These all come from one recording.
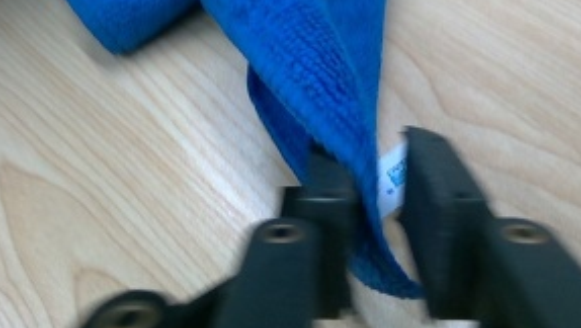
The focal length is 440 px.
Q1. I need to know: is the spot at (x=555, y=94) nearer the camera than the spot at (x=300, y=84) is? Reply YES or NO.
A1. NO

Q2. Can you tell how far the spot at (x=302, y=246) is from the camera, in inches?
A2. 2.6

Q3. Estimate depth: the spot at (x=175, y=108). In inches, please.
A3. 6.6

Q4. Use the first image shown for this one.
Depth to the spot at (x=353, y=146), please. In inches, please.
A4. 3.6

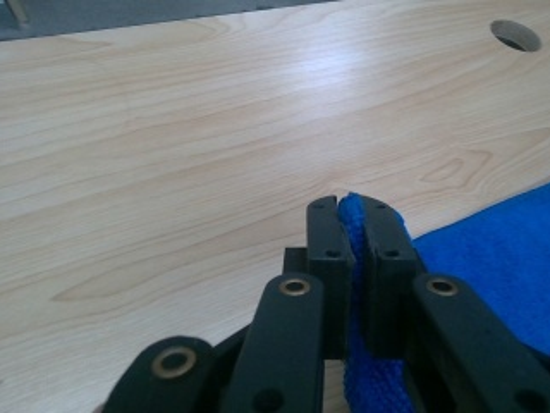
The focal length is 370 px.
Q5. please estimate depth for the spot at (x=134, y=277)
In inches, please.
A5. 6.7

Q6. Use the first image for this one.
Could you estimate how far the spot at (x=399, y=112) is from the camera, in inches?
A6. 5.9

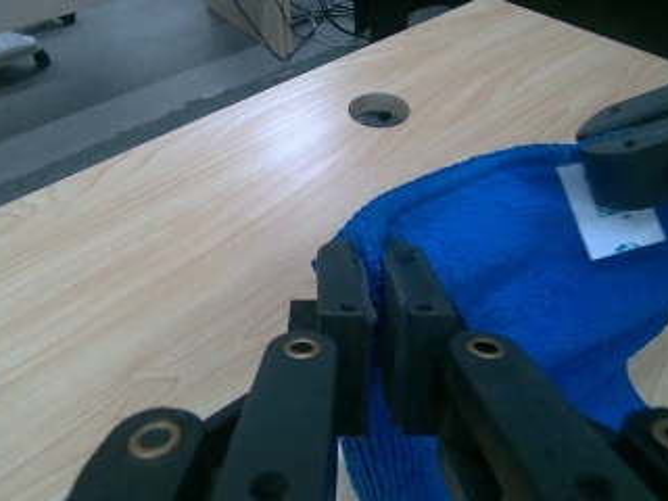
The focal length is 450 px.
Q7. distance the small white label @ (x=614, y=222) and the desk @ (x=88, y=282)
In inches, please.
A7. 10.1

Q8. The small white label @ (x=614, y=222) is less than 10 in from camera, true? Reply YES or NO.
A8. YES

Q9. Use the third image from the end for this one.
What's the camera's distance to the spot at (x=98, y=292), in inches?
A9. 5.5

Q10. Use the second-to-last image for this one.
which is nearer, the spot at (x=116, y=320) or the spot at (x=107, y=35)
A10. spot at (x=116, y=320)

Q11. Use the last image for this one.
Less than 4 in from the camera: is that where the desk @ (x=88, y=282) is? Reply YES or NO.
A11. NO

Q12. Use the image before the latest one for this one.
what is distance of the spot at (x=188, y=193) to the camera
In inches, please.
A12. 7.8

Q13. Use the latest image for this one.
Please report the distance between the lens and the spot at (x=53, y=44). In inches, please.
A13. 64.5

